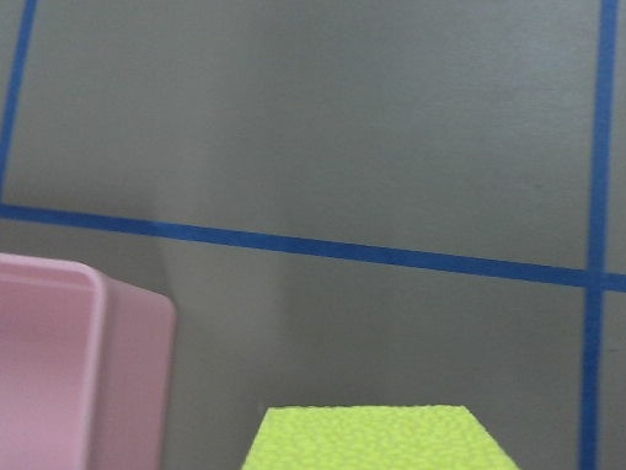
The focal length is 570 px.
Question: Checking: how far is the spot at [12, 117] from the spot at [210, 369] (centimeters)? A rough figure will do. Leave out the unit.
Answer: 24

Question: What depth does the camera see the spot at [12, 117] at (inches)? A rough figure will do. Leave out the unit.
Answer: 16

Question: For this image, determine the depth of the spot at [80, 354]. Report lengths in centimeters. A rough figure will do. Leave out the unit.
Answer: 38

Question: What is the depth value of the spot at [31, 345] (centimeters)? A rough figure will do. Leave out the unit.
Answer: 38

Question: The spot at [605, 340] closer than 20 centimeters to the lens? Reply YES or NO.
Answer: NO

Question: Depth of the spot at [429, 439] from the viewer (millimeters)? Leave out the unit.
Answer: 135

